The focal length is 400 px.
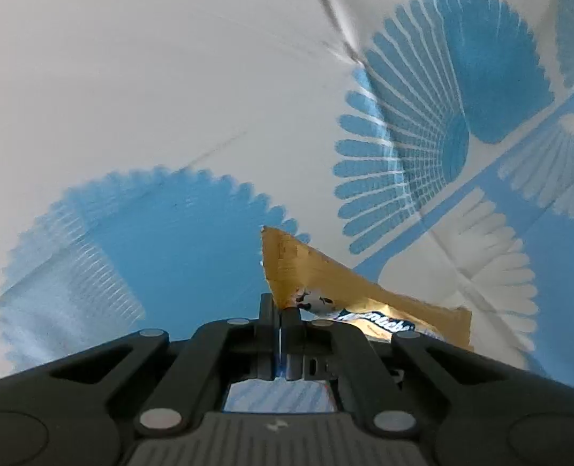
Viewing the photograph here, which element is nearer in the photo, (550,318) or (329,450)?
(329,450)

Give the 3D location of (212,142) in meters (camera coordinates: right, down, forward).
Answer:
(-0.046, -0.055, 0.238)

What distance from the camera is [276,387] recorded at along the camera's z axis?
0.947 ft

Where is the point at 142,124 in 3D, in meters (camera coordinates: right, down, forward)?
(-0.085, -0.063, 0.217)

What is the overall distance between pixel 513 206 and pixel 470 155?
0.191ft

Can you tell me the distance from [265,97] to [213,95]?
1.31 inches

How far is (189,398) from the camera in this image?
0.219 ft

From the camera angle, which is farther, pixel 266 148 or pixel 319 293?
pixel 266 148

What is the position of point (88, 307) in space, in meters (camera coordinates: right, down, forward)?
(-0.138, 0.054, 0.251)

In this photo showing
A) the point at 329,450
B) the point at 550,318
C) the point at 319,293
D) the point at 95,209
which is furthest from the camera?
the point at 550,318

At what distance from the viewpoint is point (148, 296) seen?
26.4cm

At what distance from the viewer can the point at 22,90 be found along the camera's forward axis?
179 millimetres

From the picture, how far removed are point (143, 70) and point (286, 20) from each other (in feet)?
0.30

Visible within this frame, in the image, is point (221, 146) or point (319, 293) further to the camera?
point (221, 146)

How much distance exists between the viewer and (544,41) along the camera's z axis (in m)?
0.30

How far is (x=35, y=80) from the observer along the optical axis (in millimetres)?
180

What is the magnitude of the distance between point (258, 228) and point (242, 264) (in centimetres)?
2.8

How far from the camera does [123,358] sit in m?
0.08

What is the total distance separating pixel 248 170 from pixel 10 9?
0.18m

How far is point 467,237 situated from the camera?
0.990 ft

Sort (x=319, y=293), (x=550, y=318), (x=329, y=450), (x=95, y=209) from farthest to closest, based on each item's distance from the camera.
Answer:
(x=550, y=318) > (x=95, y=209) > (x=319, y=293) > (x=329, y=450)

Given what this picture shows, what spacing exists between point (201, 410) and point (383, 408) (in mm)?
32

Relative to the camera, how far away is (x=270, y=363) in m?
0.10
